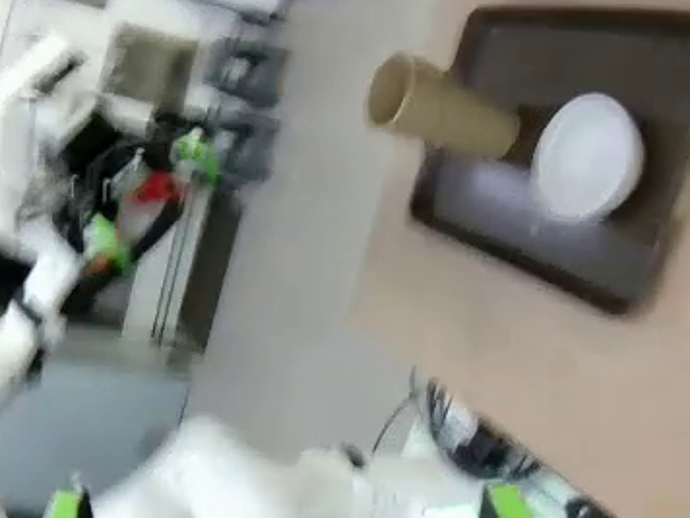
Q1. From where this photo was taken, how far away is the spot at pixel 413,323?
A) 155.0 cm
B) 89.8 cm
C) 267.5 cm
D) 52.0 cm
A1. B)

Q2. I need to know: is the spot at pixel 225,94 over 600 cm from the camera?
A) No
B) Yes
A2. A)

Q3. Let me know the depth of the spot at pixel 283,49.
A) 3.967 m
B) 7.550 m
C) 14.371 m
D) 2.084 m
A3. A)

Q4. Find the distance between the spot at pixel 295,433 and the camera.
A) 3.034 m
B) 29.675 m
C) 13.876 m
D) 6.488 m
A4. A)

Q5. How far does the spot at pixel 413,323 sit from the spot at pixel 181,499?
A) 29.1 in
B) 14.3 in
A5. B)

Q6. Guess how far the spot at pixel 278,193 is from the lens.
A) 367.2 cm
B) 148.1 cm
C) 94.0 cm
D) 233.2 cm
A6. A)

